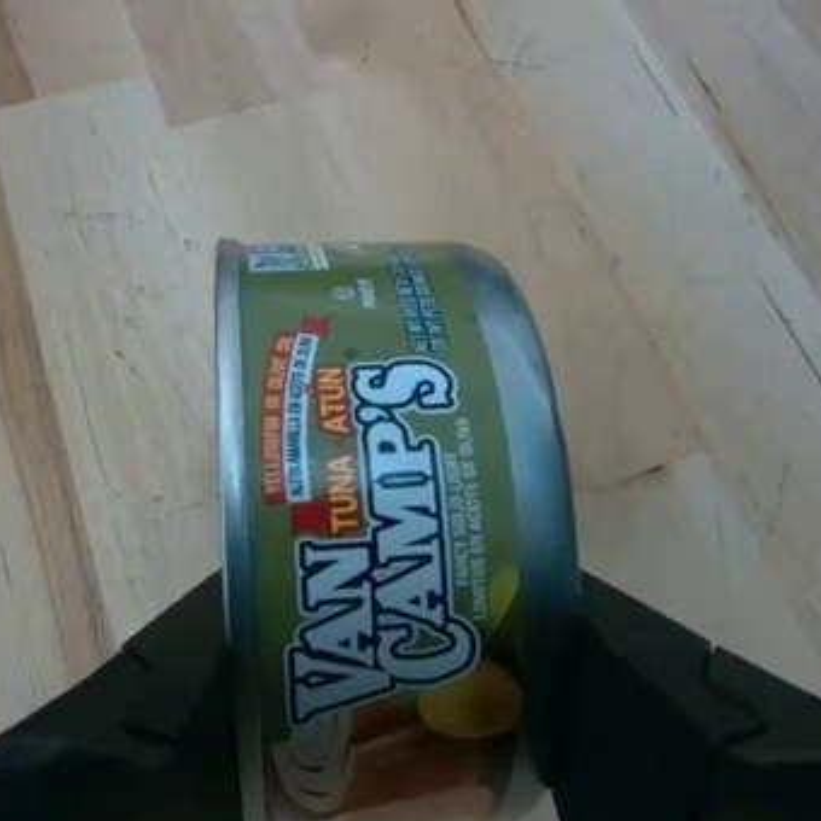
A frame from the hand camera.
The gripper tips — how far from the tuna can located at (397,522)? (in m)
0.031

